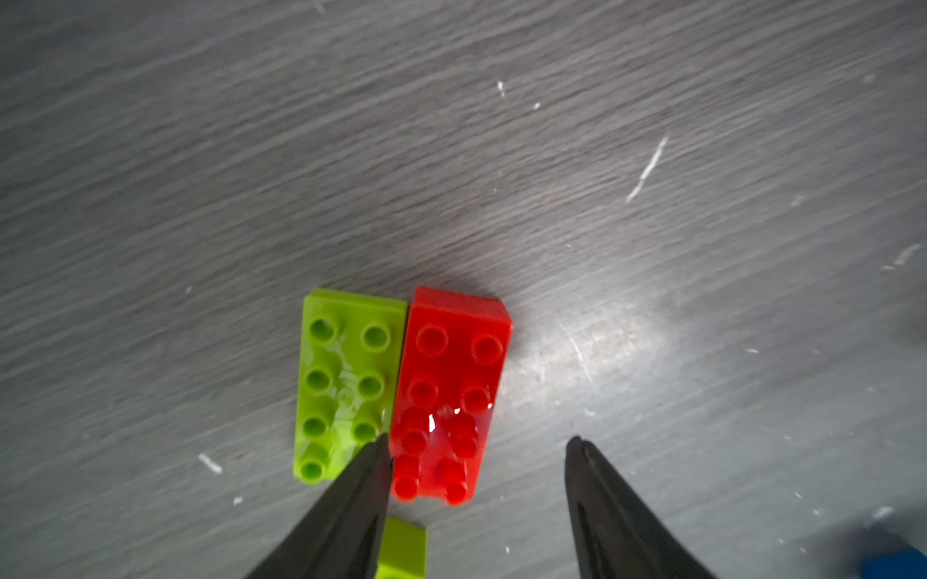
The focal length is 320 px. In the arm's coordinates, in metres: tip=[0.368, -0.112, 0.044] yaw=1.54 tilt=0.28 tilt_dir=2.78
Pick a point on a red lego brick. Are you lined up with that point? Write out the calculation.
Red lego brick: pixel (452, 391)
Going straight down, the gripper lands at: (470, 446)
Error right in the picture ≈ -0.006 m
Error up in the picture ≈ 0.018 m
Picture right, in the arm's axes = (cos(yaw), sin(yaw)) = (cos(1.54), sin(1.54)) = (0.031, 1.000)
Picture up, in the arm's axes = (-sin(yaw), cos(yaw)) = (-1.000, 0.031)
Move = error right · picture right + error up · picture up = -0.006 · (0.031, 1.000) + 0.018 · (-1.000, 0.031) = (-0.018, -0.005) m
Target = tip + move = (0.368, -0.112) + (-0.018, -0.005) = (0.350, -0.117) m
Length of the move = √((-0.018)² + (-0.005)²) = 0.019 m
Lined up (within 0.02 m)? 0.019 < 0.02, so yes
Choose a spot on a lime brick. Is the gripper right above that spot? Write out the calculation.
Lime brick: pixel (346, 380)
Going straight down, the gripper lands at: (470, 446)
Error right in the picture ≈ -0.039 m
Error up in the picture ≈ 0.018 m
Picture right, in the arm's axes = (cos(yaw), sin(yaw)) = (cos(1.54), sin(1.54)) = (0.031, 1.000)
Picture up, in the arm's axes = (-sin(yaw), cos(yaw)) = (-1.000, 0.031)
Move = error right · picture right + error up · picture up = -0.039 · (0.031, 1.000) + 0.018 · (-1.000, 0.031) = (-0.019, -0.038) m
Target = tip + move = (0.368, -0.112) + (-0.019, -0.038) = (0.349, -0.150) m
Length of the move = √((-0.019)² + (-0.038)²) = 0.042 m
Lined up (within 0.02 m)? 0.042 ≥ 0.02, so no
